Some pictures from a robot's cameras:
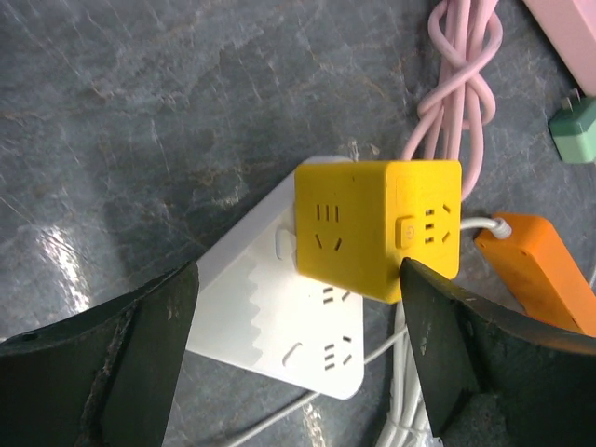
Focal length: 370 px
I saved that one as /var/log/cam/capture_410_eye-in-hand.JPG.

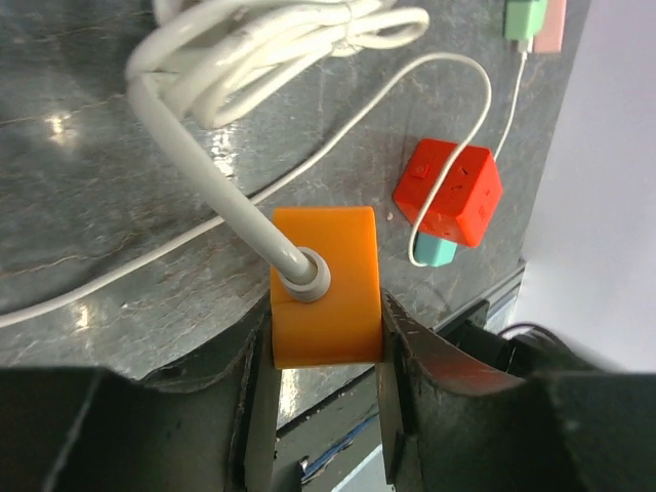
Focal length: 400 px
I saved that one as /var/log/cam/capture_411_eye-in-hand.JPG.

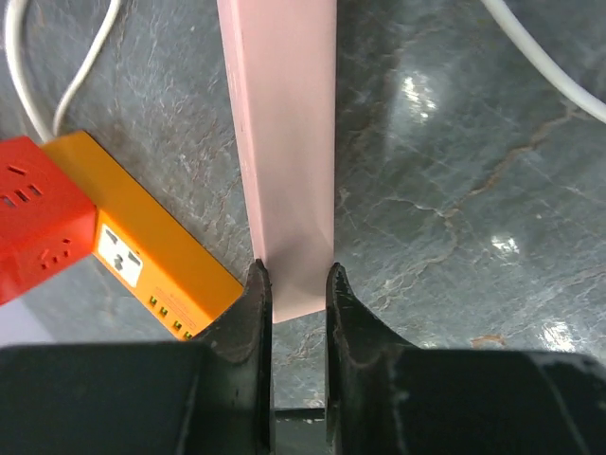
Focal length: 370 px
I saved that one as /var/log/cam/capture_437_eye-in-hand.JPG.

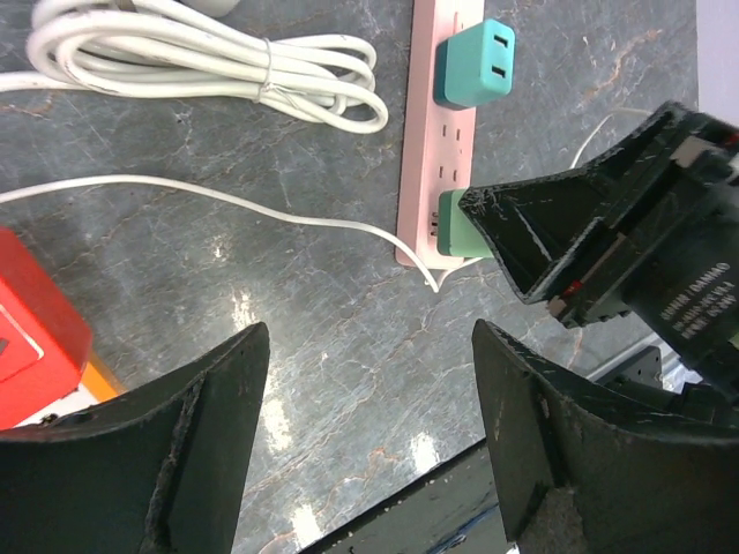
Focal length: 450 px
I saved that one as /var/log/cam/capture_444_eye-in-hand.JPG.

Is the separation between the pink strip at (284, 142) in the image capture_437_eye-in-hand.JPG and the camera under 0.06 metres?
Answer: no
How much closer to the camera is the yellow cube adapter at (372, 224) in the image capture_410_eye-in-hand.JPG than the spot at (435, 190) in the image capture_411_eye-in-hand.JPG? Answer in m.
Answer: 0.142 metres
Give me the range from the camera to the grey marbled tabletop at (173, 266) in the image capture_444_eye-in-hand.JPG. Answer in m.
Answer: around 0.244 metres
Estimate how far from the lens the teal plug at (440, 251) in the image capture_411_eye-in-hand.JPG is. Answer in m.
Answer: around 0.360 metres
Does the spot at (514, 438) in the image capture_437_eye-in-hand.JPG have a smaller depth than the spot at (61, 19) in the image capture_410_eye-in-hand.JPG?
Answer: yes
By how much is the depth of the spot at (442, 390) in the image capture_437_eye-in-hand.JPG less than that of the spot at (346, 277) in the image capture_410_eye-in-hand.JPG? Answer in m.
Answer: 0.127 metres
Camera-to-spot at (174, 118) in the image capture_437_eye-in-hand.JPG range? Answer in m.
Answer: around 0.190 metres
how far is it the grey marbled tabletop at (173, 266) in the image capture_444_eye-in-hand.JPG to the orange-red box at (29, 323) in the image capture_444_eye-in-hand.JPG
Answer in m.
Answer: around 0.109 metres
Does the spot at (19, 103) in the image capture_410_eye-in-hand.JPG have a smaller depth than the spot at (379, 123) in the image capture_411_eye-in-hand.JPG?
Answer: yes
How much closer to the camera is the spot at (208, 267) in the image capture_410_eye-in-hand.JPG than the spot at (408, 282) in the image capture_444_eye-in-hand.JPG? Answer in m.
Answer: 0.152 metres
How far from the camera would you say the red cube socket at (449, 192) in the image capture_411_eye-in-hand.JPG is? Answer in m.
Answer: around 0.294 metres
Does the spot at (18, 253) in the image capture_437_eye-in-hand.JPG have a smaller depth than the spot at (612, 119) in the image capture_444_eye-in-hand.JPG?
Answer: yes
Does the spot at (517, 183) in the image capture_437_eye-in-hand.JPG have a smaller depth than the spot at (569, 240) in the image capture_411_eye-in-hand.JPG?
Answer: yes
